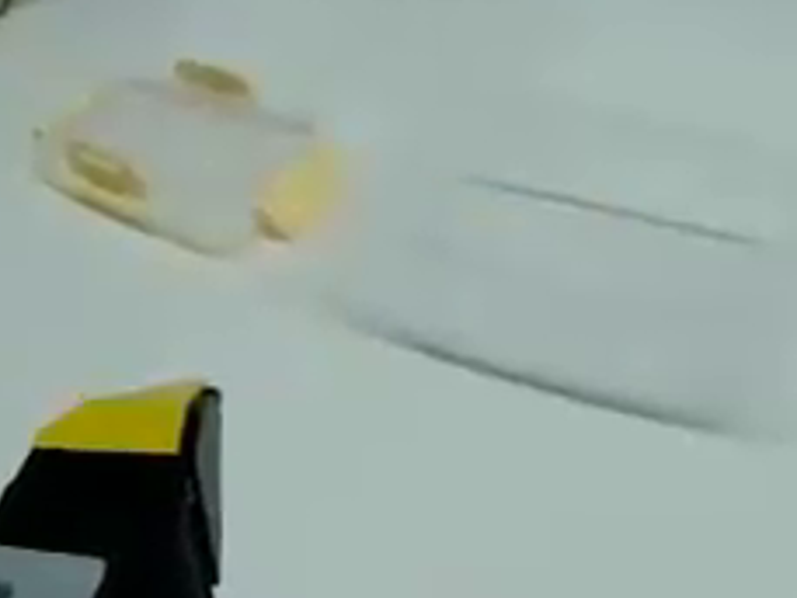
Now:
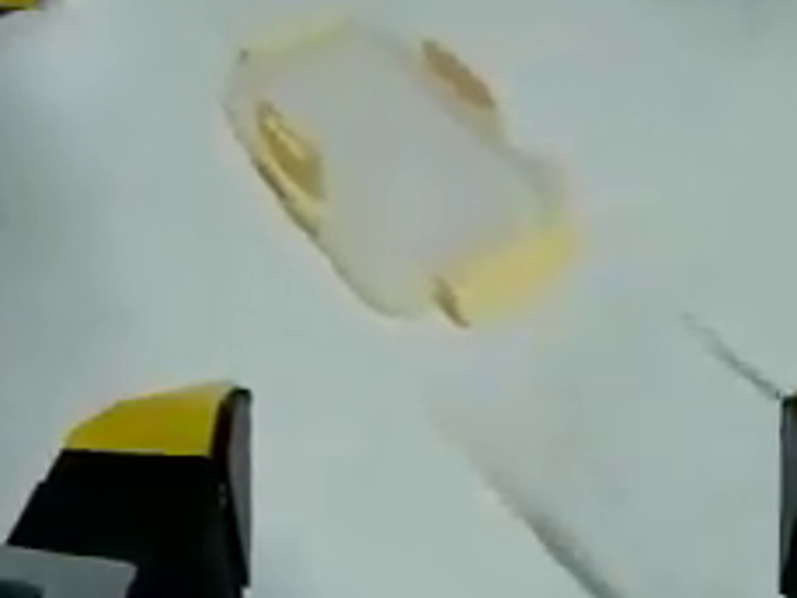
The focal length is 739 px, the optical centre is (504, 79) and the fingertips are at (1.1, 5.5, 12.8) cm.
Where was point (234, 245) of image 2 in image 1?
[88, 258]
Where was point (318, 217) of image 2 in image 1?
[143, 211]
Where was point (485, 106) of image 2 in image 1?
[240, 92]
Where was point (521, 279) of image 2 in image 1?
[321, 194]
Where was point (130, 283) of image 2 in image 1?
[20, 321]
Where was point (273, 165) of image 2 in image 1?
[93, 190]
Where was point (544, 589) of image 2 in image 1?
[439, 382]
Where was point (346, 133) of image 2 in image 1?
[141, 153]
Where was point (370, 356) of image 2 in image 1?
[223, 286]
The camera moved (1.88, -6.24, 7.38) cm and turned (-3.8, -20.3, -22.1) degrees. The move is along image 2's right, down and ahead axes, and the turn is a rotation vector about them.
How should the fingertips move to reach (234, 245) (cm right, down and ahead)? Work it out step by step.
Same point in image 1: (88, 258)
Lens distortion: noticeable, but triangulation still works here
With the camera's turn undone = (88, 258) rotated by (3.8, 20.3, 22.1) degrees = (361, 88)
Parallax in y = 88 - 245 = -157 px
Pixels from centre = 88 - 79 = 9 px
Depth = (focal length · move down - pixels from centre · move ahead) / parallax = (739 · (-6.24) - 9 · 7.38) / (-157) = (-4611.36 - 66.42) / (-157) = -4677.78 / (-157) = 29.8 cm
Right of the camera ≈ -11.6 cm
Down from the camera ≈ 7.2 cm
From the fingertips = (right, down, depth) - fingertips = (-11.6, 7.2, 29.8) - (1.1, 5.5, 12.8) = (-12.7, 1.7, 17.0) cm
Would the fingertips close on that exact spot? no
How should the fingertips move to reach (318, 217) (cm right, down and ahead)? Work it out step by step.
Same point in image 1: (143, 211)
Lens distortion: noticeable, but triangulation still works here
With the camera's turn undone = (143, 211) rotated by (3.8, 20.3, 22.1) degrees = (414, 68)
Parallax in y = 68 - 217 = -149 px
Pixels from centre = 68 - 79 = -11 px
Depth = (focal length · move down - pixels from centre · move ahead) / parallax = (739 · (-6.24) - (-11) · 7.38) / (-149) = (-4611.36 - (-81.18)) / (-149) = -4530.18 / (-149) = 30.4 cm
Right of the camera ≈ -7.9 cm
Down from the camera ≈ 5.9 cm
From the fingertips = (right, down, depth) - fingertips = (-7.9, 5.9, 30.4) - (1.1, 5.5, 12.8) = (-9.0, 0.4, 17.6) cm
Would the fingertips close on that exact spot? no
